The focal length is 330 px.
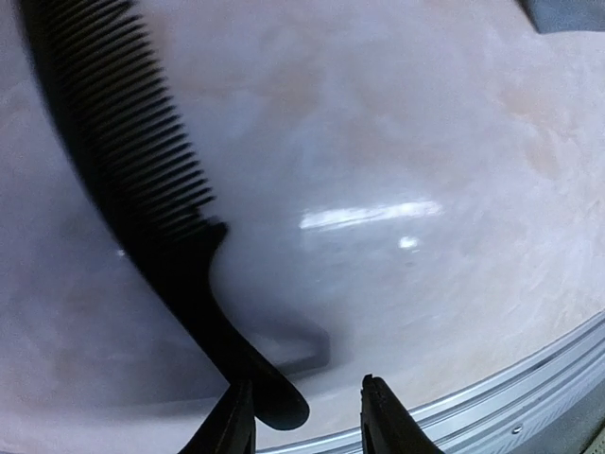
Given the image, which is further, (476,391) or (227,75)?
(476,391)

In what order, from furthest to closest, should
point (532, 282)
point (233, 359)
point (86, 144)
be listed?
point (532, 282), point (233, 359), point (86, 144)

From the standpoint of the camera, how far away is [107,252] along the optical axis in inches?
2.90

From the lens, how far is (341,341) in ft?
0.335

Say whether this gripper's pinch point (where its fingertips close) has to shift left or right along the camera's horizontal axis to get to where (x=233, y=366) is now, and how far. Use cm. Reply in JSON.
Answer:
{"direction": "left", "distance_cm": 2.2}

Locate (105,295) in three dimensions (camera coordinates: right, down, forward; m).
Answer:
(-0.053, 0.018, 0.077)

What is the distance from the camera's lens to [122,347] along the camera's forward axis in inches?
3.28

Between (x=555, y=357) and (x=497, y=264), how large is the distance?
12.6 cm

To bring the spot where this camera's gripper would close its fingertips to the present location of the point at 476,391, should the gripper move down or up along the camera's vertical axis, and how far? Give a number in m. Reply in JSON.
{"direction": "down", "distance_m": 0.033}

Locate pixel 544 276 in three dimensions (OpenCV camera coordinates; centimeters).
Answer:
(11.1, 2.3, 12.5)

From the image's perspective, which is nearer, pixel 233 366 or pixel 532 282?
pixel 233 366

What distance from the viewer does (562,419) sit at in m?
0.230

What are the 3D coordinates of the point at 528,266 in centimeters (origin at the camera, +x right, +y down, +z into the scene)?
(9.5, 1.6, 11.8)

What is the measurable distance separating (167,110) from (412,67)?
62 millimetres

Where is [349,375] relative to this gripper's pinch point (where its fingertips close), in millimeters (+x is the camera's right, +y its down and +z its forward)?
(15, 1, 15)

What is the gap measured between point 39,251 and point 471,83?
0.129 metres

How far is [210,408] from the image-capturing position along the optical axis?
0.325 ft

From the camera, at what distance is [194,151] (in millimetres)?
72

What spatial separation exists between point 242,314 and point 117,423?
2.66 inches

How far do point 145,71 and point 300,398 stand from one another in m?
0.107

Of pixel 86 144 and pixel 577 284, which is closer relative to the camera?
pixel 86 144

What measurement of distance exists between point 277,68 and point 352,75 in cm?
1.8

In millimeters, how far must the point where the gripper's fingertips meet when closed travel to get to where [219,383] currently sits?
28

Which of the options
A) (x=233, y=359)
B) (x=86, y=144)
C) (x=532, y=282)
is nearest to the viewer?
(x=86, y=144)

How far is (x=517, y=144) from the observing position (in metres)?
0.095

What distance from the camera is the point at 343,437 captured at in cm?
12.2

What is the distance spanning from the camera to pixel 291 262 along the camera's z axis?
88mm
